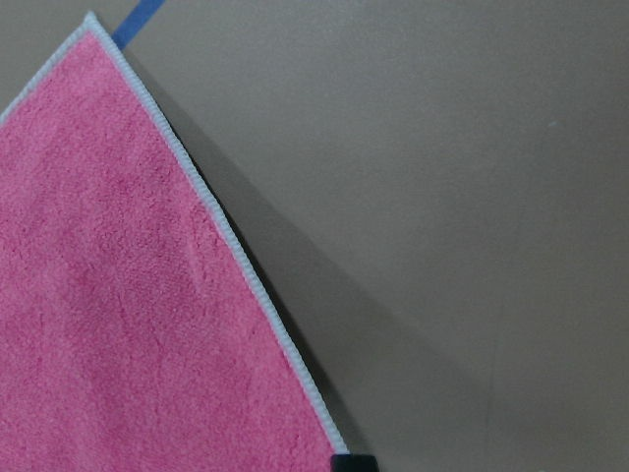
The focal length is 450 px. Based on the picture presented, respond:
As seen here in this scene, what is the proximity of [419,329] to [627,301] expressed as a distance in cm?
7.7

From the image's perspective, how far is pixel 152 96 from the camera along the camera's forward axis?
8.63 inches

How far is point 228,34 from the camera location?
20.8 centimetres

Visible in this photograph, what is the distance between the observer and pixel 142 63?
0.723 feet

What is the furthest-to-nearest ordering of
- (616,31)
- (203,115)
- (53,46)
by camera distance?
(53,46) → (203,115) → (616,31)

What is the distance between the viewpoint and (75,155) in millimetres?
230

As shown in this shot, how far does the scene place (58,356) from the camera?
23.2 centimetres

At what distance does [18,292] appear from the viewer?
0.24 metres

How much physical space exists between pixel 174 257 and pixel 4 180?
11.3 cm

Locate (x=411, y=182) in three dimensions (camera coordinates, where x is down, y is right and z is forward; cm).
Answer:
(-2.1, 4.0, 18.7)

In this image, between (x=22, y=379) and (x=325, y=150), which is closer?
(x=325, y=150)

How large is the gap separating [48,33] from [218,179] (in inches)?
4.93

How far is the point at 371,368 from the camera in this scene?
19.3 cm

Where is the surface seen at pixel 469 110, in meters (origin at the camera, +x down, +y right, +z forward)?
(-0.049, 0.061, 0.180)

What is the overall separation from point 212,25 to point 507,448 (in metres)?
0.22

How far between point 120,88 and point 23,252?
101mm

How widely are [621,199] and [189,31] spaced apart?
7.73 inches

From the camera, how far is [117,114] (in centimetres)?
22.3

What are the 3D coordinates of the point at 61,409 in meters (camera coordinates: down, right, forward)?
(0.090, -0.130, 0.232)

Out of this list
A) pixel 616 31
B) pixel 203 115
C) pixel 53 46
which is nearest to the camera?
pixel 616 31

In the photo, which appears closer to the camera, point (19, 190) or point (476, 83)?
point (476, 83)

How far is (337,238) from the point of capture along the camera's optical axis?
0.20 meters
